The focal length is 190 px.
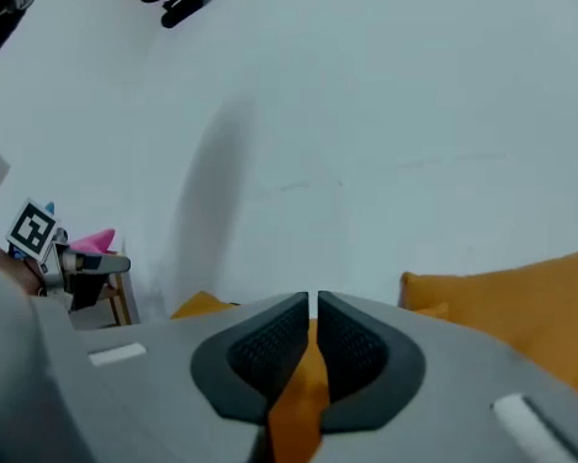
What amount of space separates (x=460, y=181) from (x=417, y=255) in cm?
15.4

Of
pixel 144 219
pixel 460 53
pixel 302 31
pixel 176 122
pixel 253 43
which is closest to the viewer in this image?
pixel 460 53

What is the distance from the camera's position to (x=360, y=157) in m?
0.310

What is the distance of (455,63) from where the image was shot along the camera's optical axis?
7.29 inches

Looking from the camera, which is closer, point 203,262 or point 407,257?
point 407,257

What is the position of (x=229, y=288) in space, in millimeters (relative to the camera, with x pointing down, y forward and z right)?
(154, 497, -159)

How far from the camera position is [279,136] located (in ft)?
1.261

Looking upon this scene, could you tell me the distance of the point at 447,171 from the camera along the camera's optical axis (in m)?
0.240

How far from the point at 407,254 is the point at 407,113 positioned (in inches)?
10.39

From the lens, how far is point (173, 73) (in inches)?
23.66

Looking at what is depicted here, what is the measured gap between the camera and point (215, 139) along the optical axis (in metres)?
0.479

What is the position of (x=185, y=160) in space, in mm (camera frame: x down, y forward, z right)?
(-217, 548, -341)

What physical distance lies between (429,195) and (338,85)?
29.2 cm

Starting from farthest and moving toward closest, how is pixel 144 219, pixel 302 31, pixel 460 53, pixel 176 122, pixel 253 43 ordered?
pixel 144 219, pixel 176 122, pixel 253 43, pixel 302 31, pixel 460 53

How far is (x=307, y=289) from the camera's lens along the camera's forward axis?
39.2 centimetres

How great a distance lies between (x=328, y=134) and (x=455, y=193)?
267 mm

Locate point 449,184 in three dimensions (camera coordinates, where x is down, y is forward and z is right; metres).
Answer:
(-0.074, 0.243, 0.275)

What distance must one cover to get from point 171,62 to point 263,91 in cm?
70.9

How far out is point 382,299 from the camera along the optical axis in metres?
0.322

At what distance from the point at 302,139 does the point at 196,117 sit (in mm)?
407

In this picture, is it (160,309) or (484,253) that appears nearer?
(484,253)

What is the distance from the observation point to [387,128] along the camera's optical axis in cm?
27.9
